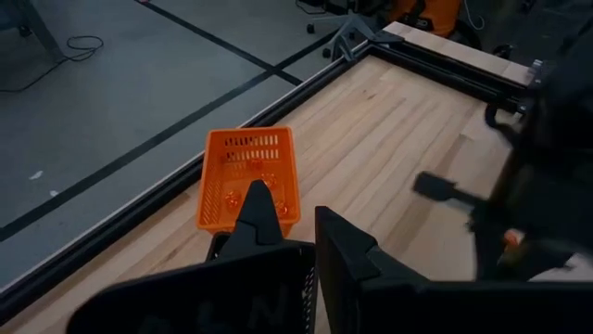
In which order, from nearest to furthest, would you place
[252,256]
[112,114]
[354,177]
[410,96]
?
[252,256], [354,177], [410,96], [112,114]

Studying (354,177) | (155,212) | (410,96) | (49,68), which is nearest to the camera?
(155,212)

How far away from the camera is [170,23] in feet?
8.61

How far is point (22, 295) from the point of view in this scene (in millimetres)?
313

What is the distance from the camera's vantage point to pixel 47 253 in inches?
48.67

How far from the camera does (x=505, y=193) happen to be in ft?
0.81

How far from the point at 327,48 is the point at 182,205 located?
224.9 cm

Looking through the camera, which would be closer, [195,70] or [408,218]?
[408,218]

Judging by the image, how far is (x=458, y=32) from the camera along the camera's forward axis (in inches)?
93.32

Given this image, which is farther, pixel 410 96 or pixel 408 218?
pixel 410 96

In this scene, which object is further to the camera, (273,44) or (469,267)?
(273,44)

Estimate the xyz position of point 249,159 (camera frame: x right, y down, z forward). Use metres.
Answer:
(-0.072, -0.016, 0.445)

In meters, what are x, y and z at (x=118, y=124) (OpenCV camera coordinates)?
(-1.069, -0.266, 1.764)

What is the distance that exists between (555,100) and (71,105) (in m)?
2.33

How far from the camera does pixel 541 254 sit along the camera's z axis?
23.0 centimetres

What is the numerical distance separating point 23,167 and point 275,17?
2234mm

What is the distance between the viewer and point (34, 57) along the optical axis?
2.20 metres

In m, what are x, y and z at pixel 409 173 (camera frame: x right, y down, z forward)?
(0.166, 0.005, 0.450)

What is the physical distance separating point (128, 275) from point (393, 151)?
0.40 metres

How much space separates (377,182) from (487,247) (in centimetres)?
19.7

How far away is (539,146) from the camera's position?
0.23m

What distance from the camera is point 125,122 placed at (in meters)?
1.78

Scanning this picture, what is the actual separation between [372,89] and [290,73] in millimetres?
1683
